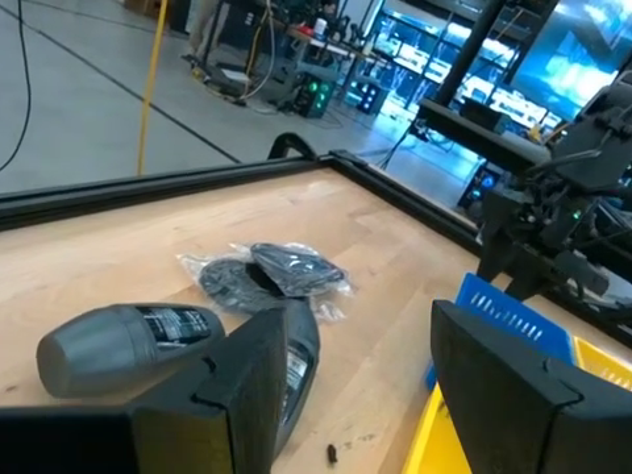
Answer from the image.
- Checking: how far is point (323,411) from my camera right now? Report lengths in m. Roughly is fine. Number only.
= 0.28
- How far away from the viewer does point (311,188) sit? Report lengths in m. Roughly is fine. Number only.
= 0.64
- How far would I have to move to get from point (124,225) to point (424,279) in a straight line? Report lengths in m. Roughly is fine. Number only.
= 0.35
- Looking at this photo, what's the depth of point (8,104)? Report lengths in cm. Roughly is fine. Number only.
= 246
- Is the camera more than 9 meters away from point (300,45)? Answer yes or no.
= no
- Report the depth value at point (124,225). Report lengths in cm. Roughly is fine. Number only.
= 37
